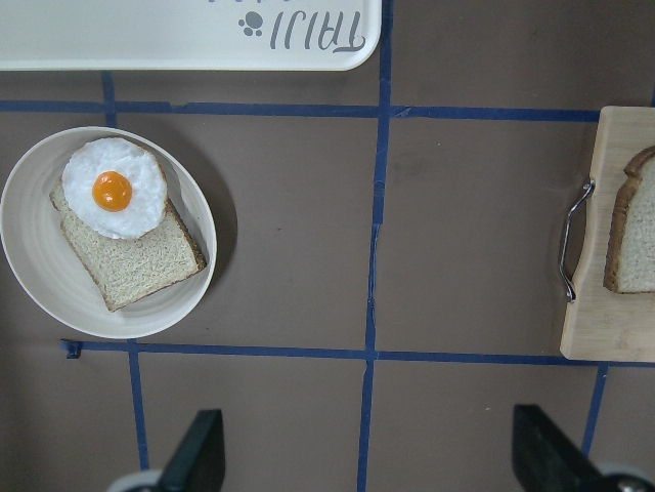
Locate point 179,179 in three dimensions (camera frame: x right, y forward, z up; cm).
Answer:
(-14.0, 43.2, 5.7)

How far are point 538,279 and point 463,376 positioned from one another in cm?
12.6

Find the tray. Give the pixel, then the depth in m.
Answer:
[185,31], 0.403 m

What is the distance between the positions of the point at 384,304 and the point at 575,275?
7.26 inches

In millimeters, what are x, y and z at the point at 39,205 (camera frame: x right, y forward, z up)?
(-274, 439, 35)

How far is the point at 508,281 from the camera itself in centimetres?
46.0

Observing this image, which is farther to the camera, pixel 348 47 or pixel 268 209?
pixel 268 209

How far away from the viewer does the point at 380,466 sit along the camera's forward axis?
523 millimetres

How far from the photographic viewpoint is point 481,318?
0.471 m

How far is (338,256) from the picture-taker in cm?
45.7

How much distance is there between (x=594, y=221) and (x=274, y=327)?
318 millimetres

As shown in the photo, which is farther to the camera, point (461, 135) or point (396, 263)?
point (396, 263)

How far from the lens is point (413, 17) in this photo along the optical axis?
1.307ft

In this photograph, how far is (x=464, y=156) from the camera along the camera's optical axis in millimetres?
428

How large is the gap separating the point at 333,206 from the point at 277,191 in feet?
0.175

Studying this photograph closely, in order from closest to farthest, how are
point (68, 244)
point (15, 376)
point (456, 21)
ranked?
point (456, 21) < point (68, 244) < point (15, 376)

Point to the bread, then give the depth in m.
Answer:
[635,221], 0.414 m

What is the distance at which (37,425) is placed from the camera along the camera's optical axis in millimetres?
519

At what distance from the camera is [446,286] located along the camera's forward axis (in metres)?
0.463
